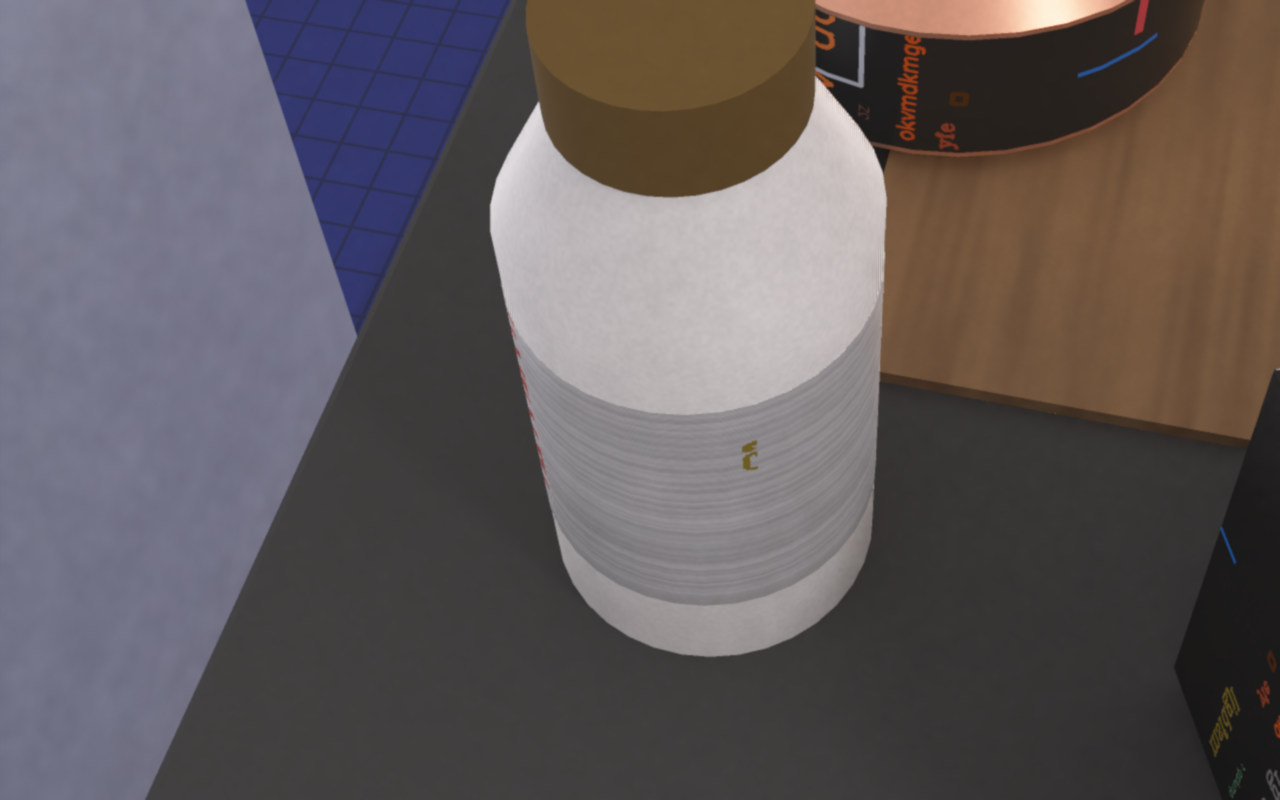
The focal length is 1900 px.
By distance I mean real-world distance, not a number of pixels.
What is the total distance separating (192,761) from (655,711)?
0.07m

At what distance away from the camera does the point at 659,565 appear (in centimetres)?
24.7

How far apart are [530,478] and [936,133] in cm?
8.5

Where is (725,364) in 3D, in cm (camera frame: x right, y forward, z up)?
(0.9, 21.0, 0.4)

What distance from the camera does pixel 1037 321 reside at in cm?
29.2

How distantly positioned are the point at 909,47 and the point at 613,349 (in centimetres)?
10.2

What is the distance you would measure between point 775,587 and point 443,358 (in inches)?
2.94

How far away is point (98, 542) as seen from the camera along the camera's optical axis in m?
0.95

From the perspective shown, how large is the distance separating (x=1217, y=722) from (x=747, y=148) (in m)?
0.10

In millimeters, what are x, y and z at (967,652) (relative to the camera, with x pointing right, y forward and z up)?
(45, 264, -35)

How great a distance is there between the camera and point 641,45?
0.19 metres

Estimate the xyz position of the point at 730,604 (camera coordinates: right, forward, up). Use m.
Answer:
(0.012, 0.254, -0.027)

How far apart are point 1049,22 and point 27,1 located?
0.62 m

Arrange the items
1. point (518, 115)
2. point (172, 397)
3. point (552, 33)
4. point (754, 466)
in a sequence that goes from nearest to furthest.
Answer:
1. point (552, 33)
2. point (754, 466)
3. point (518, 115)
4. point (172, 397)

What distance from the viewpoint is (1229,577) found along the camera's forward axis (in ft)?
0.74

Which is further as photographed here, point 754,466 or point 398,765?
point 398,765

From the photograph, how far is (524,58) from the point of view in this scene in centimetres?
33.6

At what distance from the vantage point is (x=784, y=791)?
0.833 feet

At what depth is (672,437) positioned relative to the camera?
0.725ft

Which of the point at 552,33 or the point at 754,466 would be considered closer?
the point at 552,33

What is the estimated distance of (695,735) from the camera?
26.0 cm

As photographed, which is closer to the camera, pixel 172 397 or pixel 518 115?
pixel 518 115

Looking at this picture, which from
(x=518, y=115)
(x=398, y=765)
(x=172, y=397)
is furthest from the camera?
(x=172, y=397)
